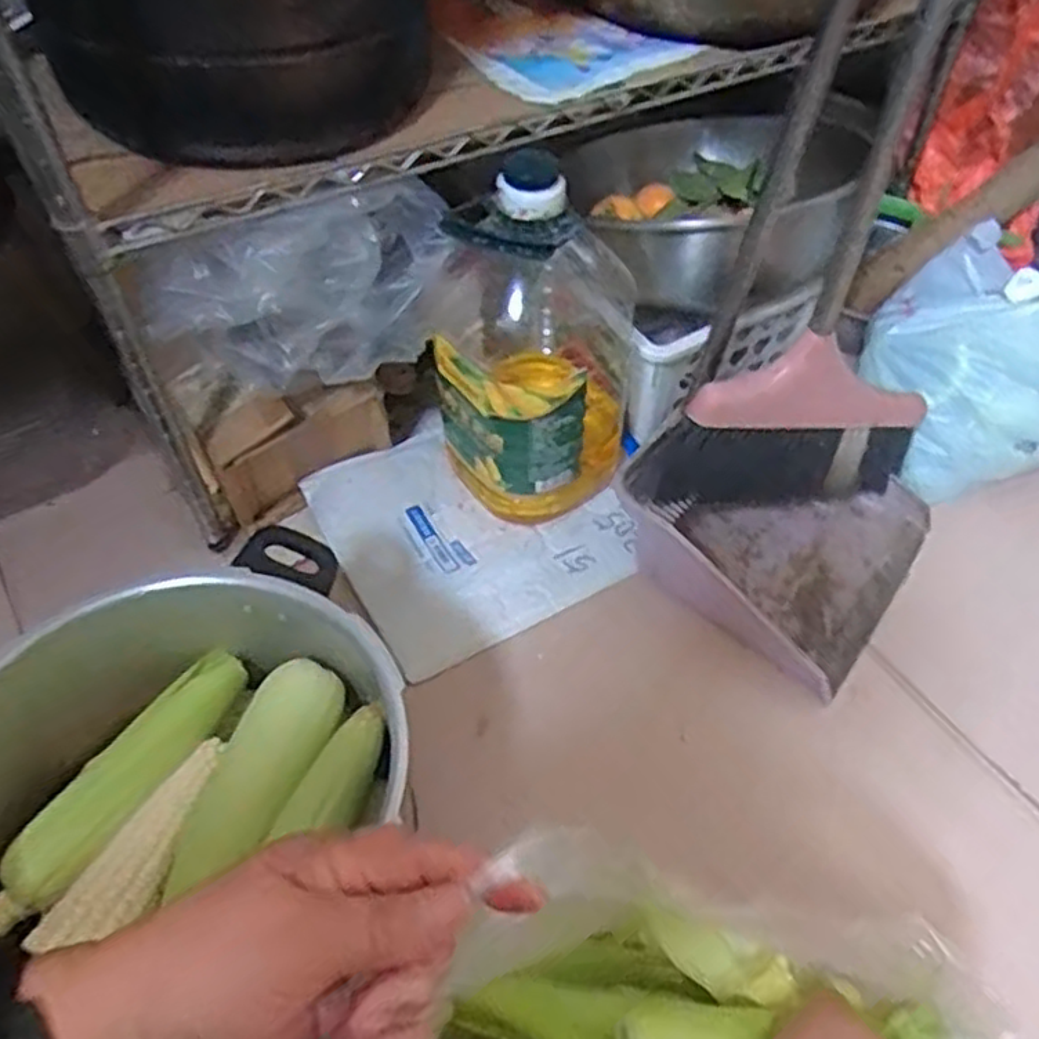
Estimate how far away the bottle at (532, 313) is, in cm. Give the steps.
Endpoints: (546, 152), (518, 524)
Physical size ≈ 32.4 cm
Size in the image = √((546 - 518)² + (524 - 152)²) = 373 px
Focal length ≈ 870 px
Depth = focal length × physical size / size in the image = 870 × 32.4 / 373 = 75.6 cm
